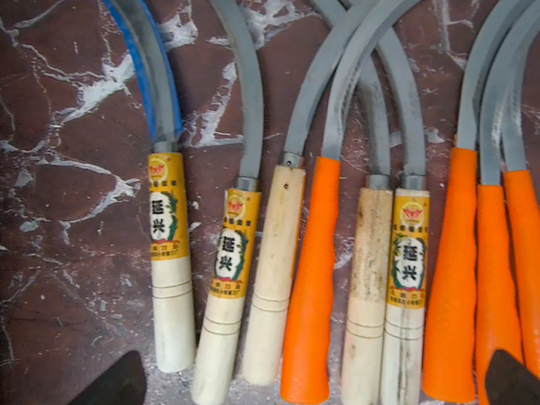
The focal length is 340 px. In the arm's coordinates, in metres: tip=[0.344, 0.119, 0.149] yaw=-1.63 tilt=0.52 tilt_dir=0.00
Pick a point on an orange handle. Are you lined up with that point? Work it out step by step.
Orange handle: pixel (313, 297)
Going straight down, the gripper lands at: (323, 271)
Error right in the image ≈ -0.006 m
Error up in the image ≈ -0.015 m
Image right, in the arm's axes = (cos(yaw), sin(yaw)) = (cos(-1.63), sin(-1.63)) = (-0.059, -0.998)
Image up, in the arm's axes = (-sin(yaw), cos(yaw)) = (0.998, -0.059)
Move = error right × image right + error up × image up = -0.006 × (-0.059, -0.998) + (-0.015) × (0.998, -0.059) = (-0.015, 0.007) m
New position = tip + move = (0.344, 0.119) + (-0.015, 0.007) = (0.329, 0.126) m
Distance to move = √((-0.015)² + 0.007²) = 0.017 m
Lined up (within 0.02 m)? 0.017 < 0.02, so yes
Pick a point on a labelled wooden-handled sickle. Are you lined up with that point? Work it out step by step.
Labelled wooden-handled sickle: pixel (242, 199)
Going straight down, the gripper lands at: (323, 271)
Error right in the image ≈ -0.051 m
Error up in the image ≈ 0.042 m
Image right, in the arm's axes = (cos(yaw), sin(yaw)) = (cos(-1.63), sin(-1.63)) = (-0.059, -0.998)
Image up, in the arm's axes = (-sin(yaw), cos(yaw)) = (0.998, -0.059)
Move = error right × image right + error up × image up = -0.051 × (-0.059, -0.998) + 0.042 × (0.998, -0.059) = (0.045, 0.048) m
New position = tip + move = (0.344, 0.119) + (0.045, 0.048) = (0.389, 0.167) m
Distance to move = √(0.045² + 0.048²) = 0.066 m
Lined up (within 0.02 m)? 0.066 ≥ 0.02, so no
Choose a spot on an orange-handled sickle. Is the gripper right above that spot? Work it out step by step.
Orange-handled sickle: pixel (499, 324)
Going straight down, the gripper lands at: (323, 271)
Error right in the image ≈ 0.108 m
Error up in the image ≈ -0.028 m
Image right, in the arm's axes = (cos(yaw), sin(yaw)) = (cos(-1.63), sin(-1.63)) = (-0.059, -0.998)
Image up, in the arm's axes = (-sin(yaw), cos(yaw)) = (0.998, -0.059)
Move = error right × image right + error up × image up = 0.108 × (-0.059, -0.998) + (-0.028) × (0.998, -0.059) = (-0.034, -0.106) m
New position = tip + move = (0.344, 0.119) + (-0.034, -0.106) = (0.310, 0.013) m
Distance to move = √((-0.034)² + (-0.106)²) = 0.111 m
Lined up (within 0.02 m)? 0.111 ≥ 0.02, so no
